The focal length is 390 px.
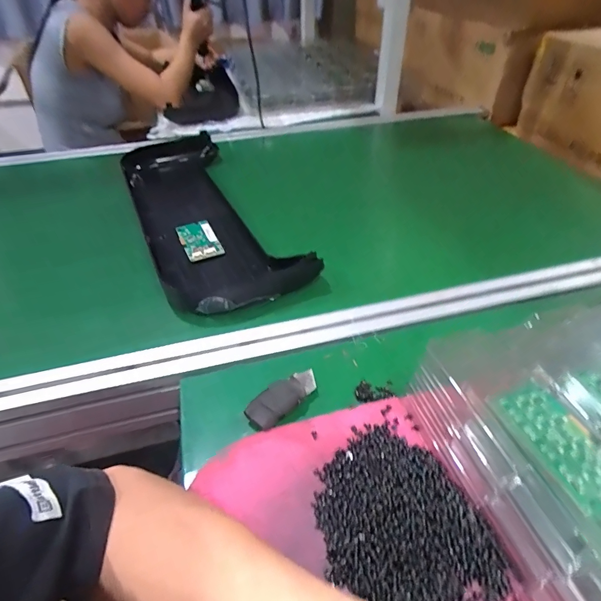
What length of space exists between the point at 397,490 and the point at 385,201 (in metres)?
0.924

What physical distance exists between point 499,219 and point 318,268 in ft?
2.789

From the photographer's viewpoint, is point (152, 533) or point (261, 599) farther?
point (152, 533)

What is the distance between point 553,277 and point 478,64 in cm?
97.2

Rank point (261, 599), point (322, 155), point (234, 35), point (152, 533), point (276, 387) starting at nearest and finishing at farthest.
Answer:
point (261, 599) < point (152, 533) < point (276, 387) < point (322, 155) < point (234, 35)

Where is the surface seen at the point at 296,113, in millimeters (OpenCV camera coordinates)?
(-9, -455, 952)

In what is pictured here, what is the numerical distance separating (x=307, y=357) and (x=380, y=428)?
0.353 ft

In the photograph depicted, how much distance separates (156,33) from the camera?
163.5 centimetres

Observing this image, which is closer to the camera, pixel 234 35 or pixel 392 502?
pixel 392 502

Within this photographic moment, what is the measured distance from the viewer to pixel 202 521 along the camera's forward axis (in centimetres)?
24.0

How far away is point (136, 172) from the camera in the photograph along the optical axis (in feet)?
2.419

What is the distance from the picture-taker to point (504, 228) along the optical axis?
1114mm

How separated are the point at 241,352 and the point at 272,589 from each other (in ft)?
0.800

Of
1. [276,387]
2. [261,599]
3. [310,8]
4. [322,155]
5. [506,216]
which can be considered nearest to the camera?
[261,599]

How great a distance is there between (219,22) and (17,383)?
1.964 meters

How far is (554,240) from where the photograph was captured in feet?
3.527

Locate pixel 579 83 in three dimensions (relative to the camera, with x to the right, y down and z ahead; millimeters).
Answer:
(620, -481, 868)

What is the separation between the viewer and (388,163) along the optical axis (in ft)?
3.358

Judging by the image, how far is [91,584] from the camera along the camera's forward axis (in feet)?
0.785

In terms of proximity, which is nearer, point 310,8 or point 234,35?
point 310,8

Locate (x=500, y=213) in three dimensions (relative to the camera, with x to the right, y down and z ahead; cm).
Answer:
(56.4, -24.5, 110.3)

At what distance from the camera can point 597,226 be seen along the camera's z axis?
1.015 m

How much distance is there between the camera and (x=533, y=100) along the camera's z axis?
1.022m
